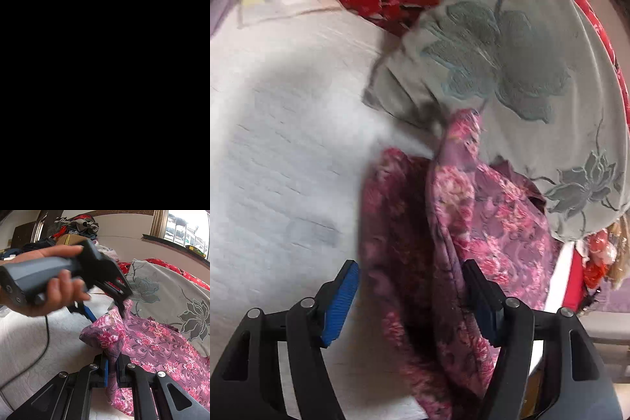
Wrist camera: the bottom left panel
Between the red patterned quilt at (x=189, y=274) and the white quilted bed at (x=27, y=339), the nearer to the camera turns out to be the white quilted bed.
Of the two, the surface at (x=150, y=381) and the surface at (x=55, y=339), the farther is the surface at (x=55, y=339).
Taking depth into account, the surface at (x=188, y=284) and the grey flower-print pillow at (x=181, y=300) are 3.3 in apart.
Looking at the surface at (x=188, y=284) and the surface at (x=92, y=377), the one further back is the surface at (x=188, y=284).
